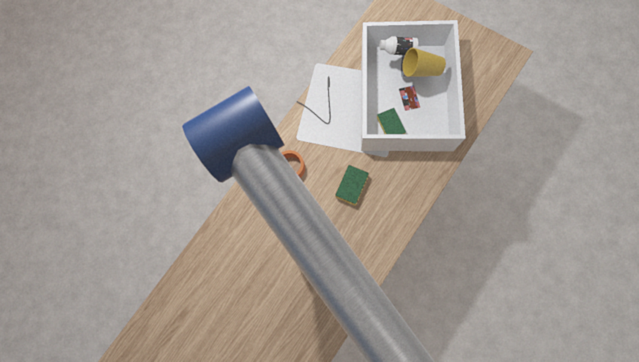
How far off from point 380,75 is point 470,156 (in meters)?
0.88

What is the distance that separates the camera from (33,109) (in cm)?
211.7

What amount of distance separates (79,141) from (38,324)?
100.0 centimetres

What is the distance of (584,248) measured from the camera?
169.9 centimetres

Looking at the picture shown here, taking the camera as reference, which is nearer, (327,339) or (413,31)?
(327,339)

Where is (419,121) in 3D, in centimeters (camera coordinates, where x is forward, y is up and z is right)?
(117.8, 19.8, 33.5)

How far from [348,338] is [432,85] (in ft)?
3.97

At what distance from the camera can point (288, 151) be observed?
1.14 m

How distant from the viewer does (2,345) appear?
5.915ft

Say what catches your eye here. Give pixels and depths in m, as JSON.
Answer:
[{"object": "card", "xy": [409, 98], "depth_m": 1.200}, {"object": "bottle", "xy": [398, 45], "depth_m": 1.100}, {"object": "sponge", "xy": [390, 122], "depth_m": 1.156}]

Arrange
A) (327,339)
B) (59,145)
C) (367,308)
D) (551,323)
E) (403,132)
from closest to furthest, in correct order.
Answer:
1. (367,308)
2. (327,339)
3. (403,132)
4. (551,323)
5. (59,145)

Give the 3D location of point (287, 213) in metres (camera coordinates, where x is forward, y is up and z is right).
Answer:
(0.480, -0.044, -0.044)

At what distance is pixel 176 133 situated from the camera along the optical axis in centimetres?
200.8

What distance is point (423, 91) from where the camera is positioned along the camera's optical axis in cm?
120.2

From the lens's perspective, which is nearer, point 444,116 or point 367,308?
point 367,308

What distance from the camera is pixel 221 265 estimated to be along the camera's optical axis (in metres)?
1.12

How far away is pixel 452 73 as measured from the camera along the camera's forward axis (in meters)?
1.13

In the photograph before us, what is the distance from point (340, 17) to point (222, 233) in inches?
61.32
